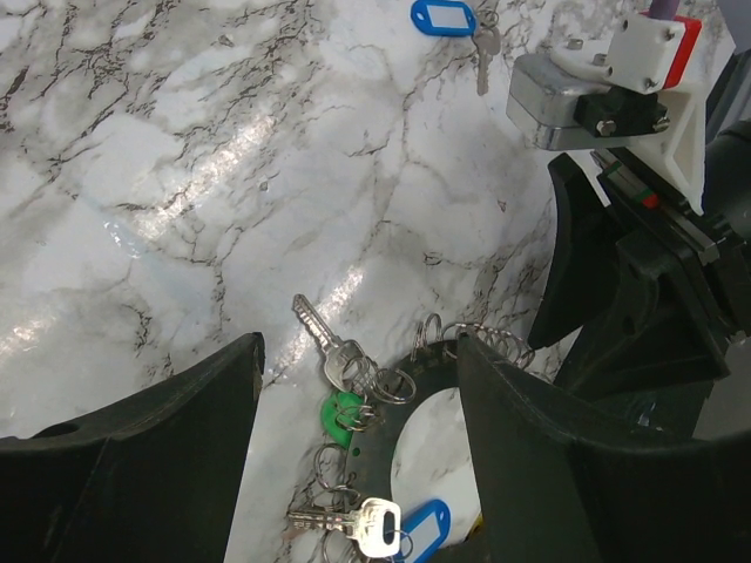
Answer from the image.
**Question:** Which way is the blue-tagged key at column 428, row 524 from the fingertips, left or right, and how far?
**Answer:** About 3.3 cm right, I think.

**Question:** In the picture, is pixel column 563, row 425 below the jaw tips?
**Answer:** Yes.

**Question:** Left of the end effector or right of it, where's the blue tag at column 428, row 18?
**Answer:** Going by the photo, right.

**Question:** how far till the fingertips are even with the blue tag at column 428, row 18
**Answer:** Around 22.0 cm to go.

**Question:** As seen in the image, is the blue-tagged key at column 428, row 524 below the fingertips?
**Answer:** Yes.

